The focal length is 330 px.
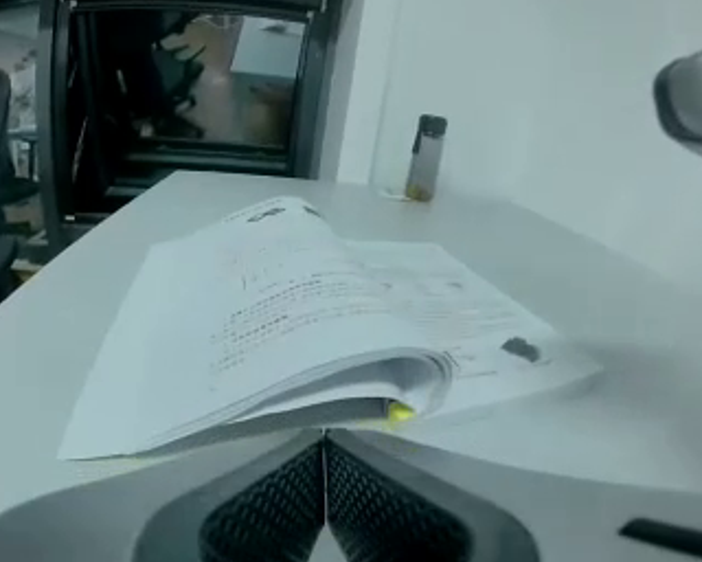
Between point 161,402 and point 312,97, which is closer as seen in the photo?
point 161,402

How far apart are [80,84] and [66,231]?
52.6cm

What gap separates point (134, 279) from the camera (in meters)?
0.235

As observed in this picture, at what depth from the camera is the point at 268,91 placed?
1078 mm

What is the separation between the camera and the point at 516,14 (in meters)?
0.745

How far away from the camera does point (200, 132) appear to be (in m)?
1.086

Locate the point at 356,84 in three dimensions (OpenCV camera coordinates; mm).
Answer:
(20, -479, 737)

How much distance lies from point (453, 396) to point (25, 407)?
22.6 cm

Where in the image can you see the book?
(299, 312)

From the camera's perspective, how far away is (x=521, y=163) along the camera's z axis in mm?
955

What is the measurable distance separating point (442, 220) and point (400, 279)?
32.0 centimetres

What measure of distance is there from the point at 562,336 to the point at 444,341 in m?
0.124

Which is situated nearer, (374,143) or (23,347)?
(23,347)

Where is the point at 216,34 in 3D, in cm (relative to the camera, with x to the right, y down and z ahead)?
(-46.0, -87.4, 94.2)

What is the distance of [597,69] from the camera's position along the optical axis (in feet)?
2.271

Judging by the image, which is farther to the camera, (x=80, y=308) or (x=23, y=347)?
(x=80, y=308)

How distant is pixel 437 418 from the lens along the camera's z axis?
0.167 meters

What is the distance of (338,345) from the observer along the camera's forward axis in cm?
14.8
